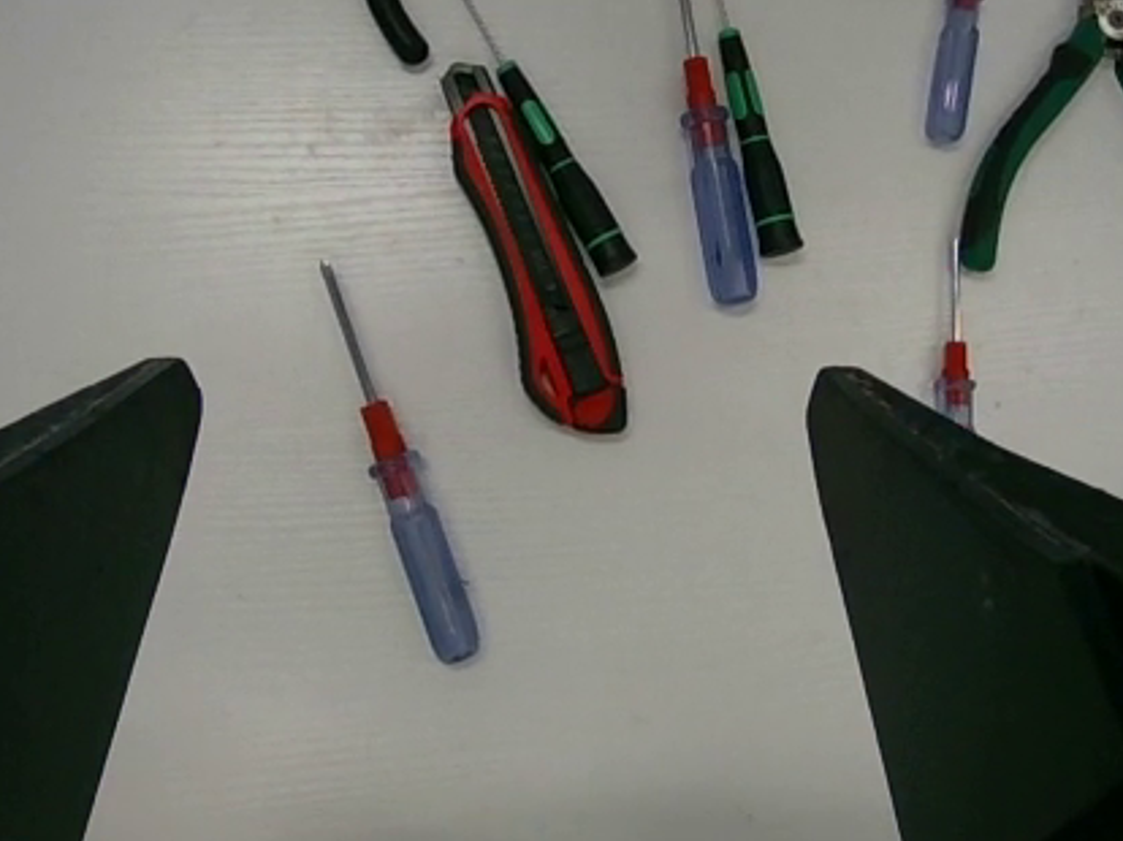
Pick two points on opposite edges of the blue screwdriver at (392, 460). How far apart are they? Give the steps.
True span: about 16.1 cm
Endpoints: (323, 267), (464, 661)
Apparent span = sqrt((464 - 323)^2 + (661 - 267)^2) = 418 px
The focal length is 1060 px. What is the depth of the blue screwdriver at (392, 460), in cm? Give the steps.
Distance from the camera = focal length * true span / apparent span = 1060 * 16.1 / 418 = 40.8 cm
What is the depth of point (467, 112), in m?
0.427
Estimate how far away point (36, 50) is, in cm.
43.8
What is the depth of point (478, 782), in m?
0.403
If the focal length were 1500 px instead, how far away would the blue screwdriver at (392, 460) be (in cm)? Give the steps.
Distance from the camera = focal length * true span / apparent span = 1500 * 16.1 / 418 = 57.8 cm
